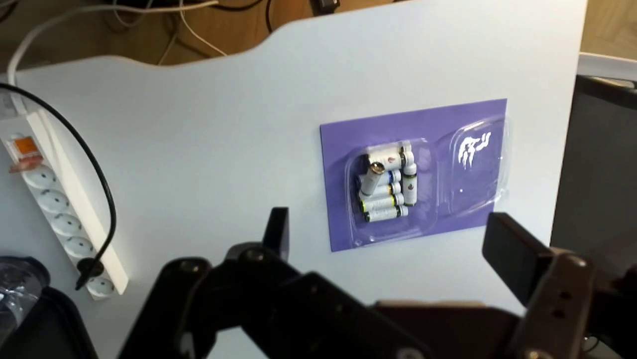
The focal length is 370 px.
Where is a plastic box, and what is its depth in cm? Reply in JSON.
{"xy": [423, 217], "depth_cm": 69.7}
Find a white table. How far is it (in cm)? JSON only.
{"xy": [223, 149], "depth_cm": 57.9}
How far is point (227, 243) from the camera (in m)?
0.653
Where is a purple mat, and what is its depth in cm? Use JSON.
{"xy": [338, 235], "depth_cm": 68.3}
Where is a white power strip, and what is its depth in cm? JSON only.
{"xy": [74, 215], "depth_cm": 55.5}
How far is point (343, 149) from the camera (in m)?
0.610
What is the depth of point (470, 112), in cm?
62.2
